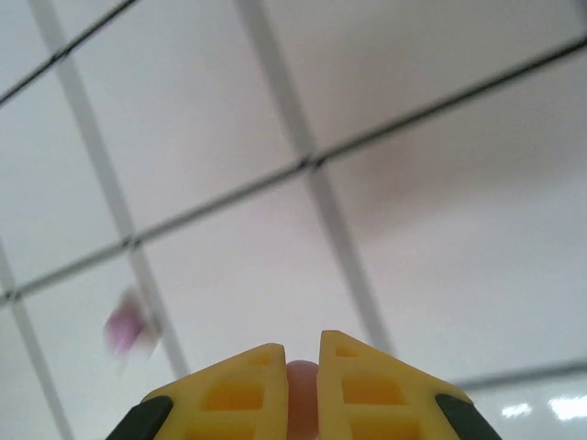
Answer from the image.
- What's the distance to the point at (508, 119) from the camera position?
- 119 mm
- what depth is the point at (488, 34) at
- 117 mm
- which is nearer, the point at (220, 225) or the point at (138, 400)
- the point at (220, 225)
- Depth reading at the point at (491, 83)?
- 119 mm
- Measure how far the point at (508, 119) and the point at (491, 83) are from each other.
- 13 mm
